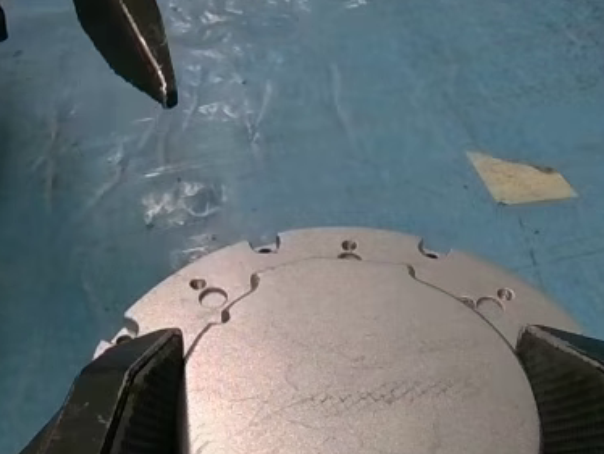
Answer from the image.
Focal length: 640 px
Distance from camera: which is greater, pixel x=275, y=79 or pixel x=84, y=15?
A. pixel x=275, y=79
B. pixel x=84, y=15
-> A.
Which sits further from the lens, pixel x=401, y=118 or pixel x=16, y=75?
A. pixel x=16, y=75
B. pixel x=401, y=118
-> A.
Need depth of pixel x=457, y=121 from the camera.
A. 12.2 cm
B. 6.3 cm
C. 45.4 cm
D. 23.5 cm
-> D.
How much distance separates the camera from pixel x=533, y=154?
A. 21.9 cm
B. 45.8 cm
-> A.
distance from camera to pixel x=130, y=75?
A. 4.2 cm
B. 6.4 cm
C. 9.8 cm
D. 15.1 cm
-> D.
